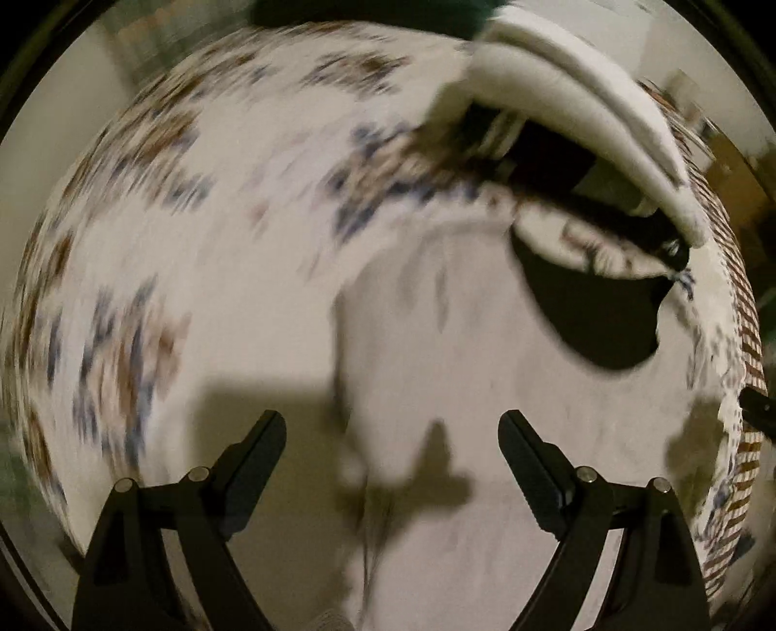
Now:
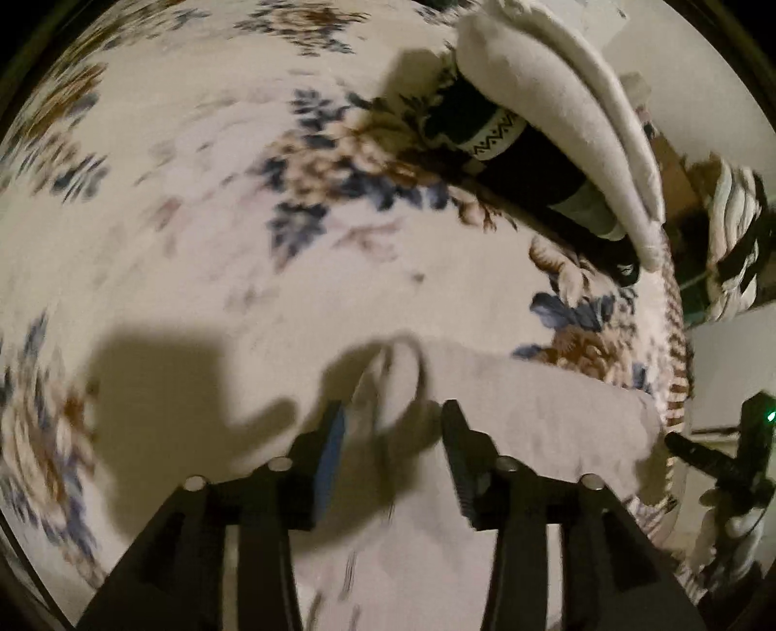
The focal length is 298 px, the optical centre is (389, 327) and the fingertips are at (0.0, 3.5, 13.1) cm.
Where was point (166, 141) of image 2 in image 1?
[255, 167]
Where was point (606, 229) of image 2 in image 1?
[633, 204]
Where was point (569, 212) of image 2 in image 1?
[592, 193]
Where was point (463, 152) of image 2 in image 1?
[492, 157]
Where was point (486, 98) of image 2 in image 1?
[488, 104]
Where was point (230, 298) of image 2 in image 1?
[298, 280]
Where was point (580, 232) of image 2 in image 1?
[612, 213]
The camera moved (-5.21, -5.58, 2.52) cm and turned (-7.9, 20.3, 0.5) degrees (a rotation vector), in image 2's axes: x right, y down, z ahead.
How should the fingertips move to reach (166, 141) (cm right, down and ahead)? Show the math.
In image 1: (255, 167)
Lens distortion: too large to triangulate
Depth by eye ≈ 15.0 cm
Right of the camera ≈ -17.8 cm
Down from the camera ≈ -14.8 cm
From the fingertips = (right, down, depth) − fingertips = (-17.8, -14.8, 15.0) − (0.0, 3.5, 13.1) = (-17.8, -18.3, 1.9) cm
Would the fingertips close on that exact spot? no
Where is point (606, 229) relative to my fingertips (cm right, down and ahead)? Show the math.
In image 1: (633, 204)
Lens distortion: too large to triangulate
Depth by eye ≈ 21.8 cm
Right of the camera ≈ 20.7 cm
Down from the camera ≈ -9.4 cm
From the fingertips = (right, down, depth) − fingertips = (20.7, -9.4, 21.8) − (0.0, 3.5, 13.1) = (20.7, -12.9, 8.7) cm
Would the fingertips close on that exact spot? no
